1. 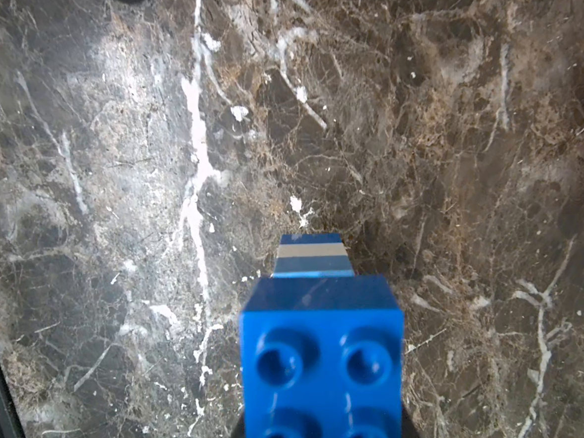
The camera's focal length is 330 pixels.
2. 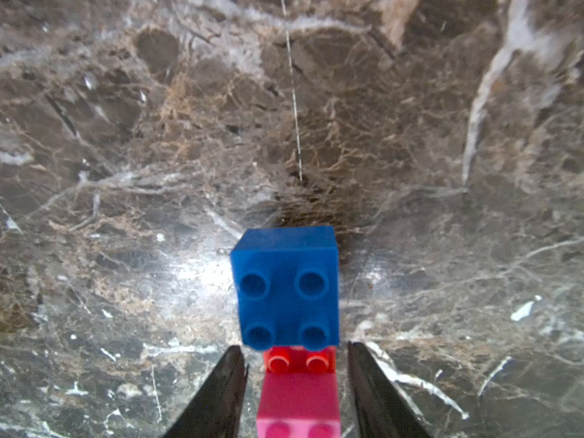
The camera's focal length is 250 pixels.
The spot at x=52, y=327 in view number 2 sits 5.5 in from the camera.
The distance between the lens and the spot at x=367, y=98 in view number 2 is 3.6 in.
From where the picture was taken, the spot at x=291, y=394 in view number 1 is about 2.6 in away.
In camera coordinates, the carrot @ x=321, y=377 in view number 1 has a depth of 2.6 in.
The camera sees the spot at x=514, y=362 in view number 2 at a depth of 4.8 in.
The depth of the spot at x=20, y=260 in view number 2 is 5.0 in.
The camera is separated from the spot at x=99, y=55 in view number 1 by 8.3 in.
